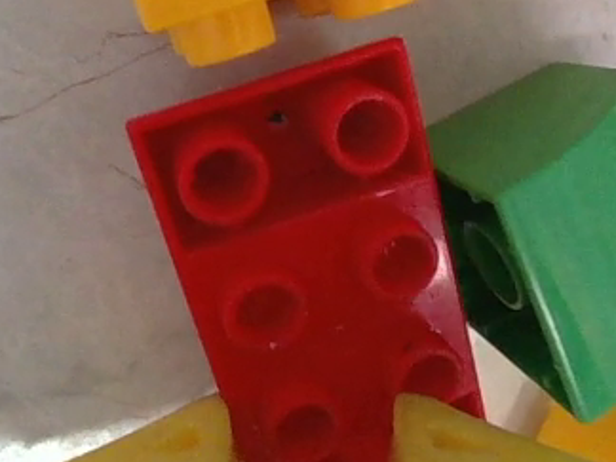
(1) Suppose someone mistakenly exchanged the positions of the red lego at (291, 236) and the green lego at (567, 236). Would the green lego at (567, 236) end up on the left or right of the red lego at (291, 236) from this camera's view?
Solution: Left.
(2) If this photo were turned upside down, would the green lego at (567, 236) show up to the left or right of the red lego at (291, 236)?
Solution: Left.
